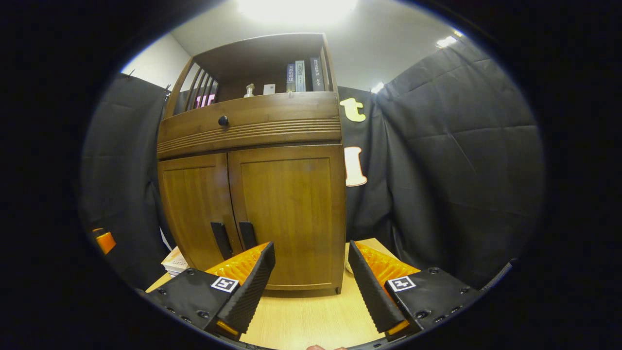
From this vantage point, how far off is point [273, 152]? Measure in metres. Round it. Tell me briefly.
The distance between the lens and point [273, 152] is 0.33 metres.
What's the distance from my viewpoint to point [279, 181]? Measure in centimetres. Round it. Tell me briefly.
From the lens, point [279, 181] is about 34 centimetres away.
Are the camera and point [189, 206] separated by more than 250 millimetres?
yes
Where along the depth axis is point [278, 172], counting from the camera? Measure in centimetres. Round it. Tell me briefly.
Relative to the camera, point [278, 172] sits at a depth of 34 centimetres.
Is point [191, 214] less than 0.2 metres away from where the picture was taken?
no
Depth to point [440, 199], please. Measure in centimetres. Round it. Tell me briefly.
The range from the camera to point [440, 199] is 67 centimetres.
